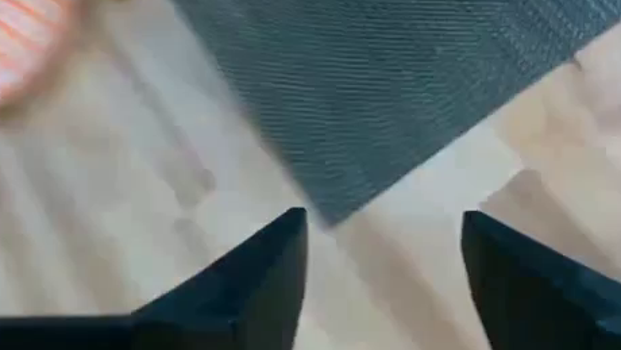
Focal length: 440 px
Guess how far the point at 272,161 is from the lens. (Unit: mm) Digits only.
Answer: 306
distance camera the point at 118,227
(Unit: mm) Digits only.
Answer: 327
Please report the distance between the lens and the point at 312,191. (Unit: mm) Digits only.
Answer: 295
